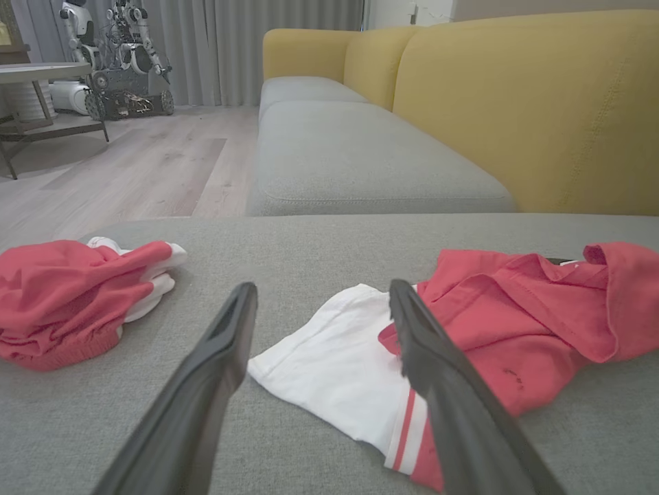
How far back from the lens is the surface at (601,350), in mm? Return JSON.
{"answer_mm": 230}
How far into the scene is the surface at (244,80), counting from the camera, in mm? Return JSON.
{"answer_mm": 3476}
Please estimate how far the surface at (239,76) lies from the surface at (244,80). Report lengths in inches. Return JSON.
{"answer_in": 2.2}
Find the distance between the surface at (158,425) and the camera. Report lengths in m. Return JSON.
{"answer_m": 0.061}
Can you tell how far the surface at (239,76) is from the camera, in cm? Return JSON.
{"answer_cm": 344.8}
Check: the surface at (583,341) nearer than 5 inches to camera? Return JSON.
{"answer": false}
